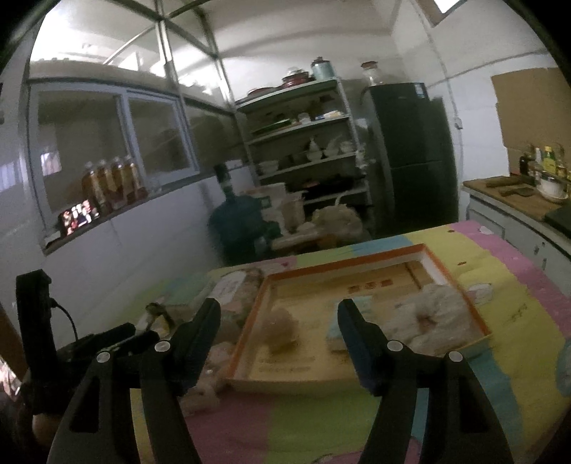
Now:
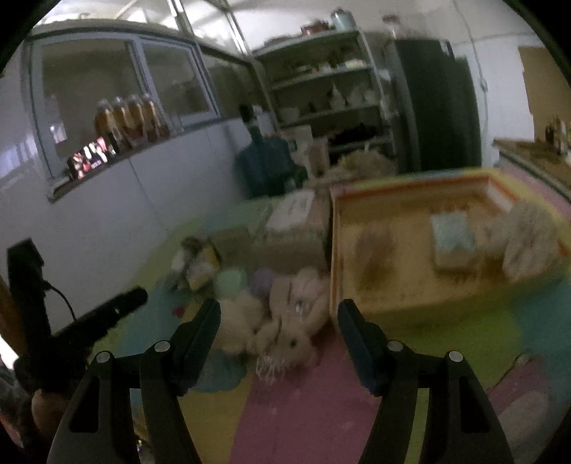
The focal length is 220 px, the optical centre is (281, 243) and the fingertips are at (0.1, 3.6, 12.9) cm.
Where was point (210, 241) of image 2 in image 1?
[164, 309]
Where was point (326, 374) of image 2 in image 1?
[223, 418]
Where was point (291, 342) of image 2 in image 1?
[199, 393]
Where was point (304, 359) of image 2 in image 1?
[209, 406]
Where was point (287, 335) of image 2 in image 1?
[196, 388]
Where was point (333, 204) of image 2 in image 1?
[262, 285]
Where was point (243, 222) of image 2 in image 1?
[190, 295]
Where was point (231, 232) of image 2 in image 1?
[178, 305]
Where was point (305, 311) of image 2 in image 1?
[213, 373]
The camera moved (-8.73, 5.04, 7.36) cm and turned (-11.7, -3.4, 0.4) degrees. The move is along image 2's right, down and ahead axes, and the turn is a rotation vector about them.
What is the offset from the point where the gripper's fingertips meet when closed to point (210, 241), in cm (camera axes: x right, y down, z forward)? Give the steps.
Match in image 1: (164, 309)
Lens distortion: too large to triangulate
Depth: about 33.2 cm
Right of the camera: about -11.1 cm
Down from the camera: about -0.3 cm
Offset = (right, down, depth) - fingertips = (-11.1, -0.3, 33.2) - (0.1, 3.6, 12.9) = (-11.2, -3.9, 20.3) cm
Is that point where the fingertips would close? no
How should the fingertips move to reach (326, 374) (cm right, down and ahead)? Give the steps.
Match in image 1: (223, 418)
Lens distortion: too large to triangulate
Depth: about 15.2 cm
Right of the camera: about 3.7 cm
Down from the camera: about 10.5 cm
Offset = (right, down, depth) - fingertips = (3.7, 10.5, 15.2) - (0.1, 3.6, 12.9) = (3.6, 6.9, 2.3) cm
Is that point where the fingertips would close? no
